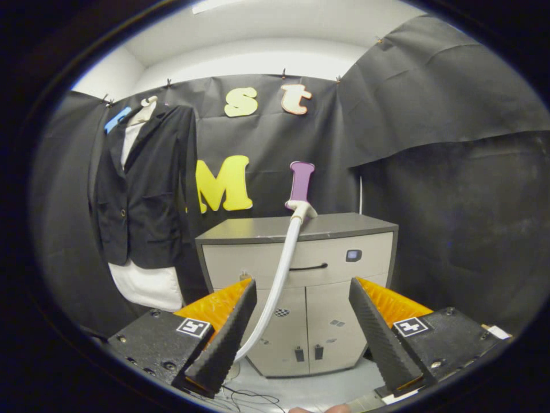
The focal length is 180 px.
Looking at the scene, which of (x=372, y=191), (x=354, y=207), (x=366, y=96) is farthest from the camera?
(x=354, y=207)

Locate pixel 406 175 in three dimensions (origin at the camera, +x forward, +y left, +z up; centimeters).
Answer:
(59.0, -51.6, 14.6)

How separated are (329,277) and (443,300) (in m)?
0.48

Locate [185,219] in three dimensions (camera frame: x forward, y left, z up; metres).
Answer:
(0.507, 0.270, -0.044)

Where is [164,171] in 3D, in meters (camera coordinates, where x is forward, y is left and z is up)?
(0.483, 0.347, 0.122)

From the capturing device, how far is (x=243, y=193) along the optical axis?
0.95 meters

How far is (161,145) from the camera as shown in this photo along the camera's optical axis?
1.576 ft

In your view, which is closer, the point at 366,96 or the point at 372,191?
the point at 366,96

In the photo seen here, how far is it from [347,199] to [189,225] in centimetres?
82.0

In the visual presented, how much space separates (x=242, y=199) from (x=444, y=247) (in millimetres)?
938

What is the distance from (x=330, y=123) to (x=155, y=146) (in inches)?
37.20

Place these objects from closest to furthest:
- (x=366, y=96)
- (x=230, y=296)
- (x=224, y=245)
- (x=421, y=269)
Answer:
1. (x=230, y=296)
2. (x=224, y=245)
3. (x=421, y=269)
4. (x=366, y=96)

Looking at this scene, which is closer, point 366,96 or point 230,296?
point 230,296

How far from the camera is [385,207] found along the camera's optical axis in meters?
0.75

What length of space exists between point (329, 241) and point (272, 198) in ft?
1.95

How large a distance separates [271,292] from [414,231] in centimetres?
59.1

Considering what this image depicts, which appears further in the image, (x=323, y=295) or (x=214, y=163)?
(x=214, y=163)

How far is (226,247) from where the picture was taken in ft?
1.41

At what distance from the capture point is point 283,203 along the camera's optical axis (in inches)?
39.30

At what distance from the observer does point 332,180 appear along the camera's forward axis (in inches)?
39.00

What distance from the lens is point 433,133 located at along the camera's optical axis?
1.165ft

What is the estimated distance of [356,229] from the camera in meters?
0.43

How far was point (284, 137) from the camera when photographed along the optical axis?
3.129 feet
